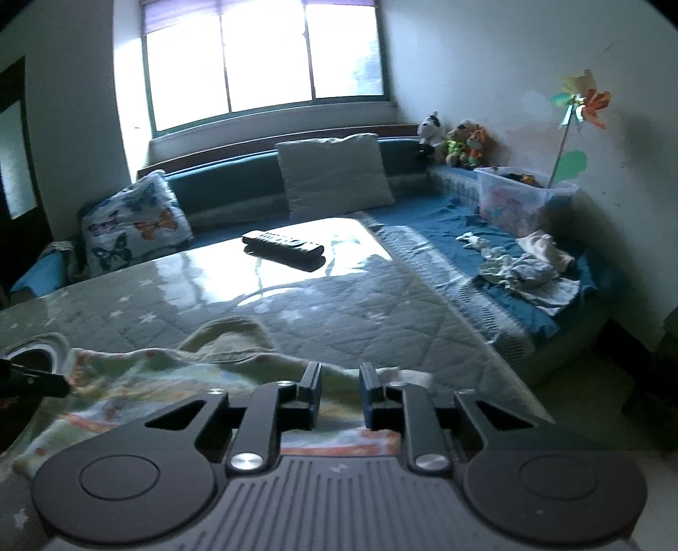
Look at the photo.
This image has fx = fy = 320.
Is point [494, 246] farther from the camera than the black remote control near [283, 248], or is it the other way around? Looks like point [494, 246].
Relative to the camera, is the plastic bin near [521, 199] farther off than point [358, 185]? No
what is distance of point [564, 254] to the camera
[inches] Its depth is about 35.9in.
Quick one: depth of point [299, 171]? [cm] Its depth is about 169.4cm.
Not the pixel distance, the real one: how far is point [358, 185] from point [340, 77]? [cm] My estimate is 141.1cm.
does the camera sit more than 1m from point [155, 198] Yes
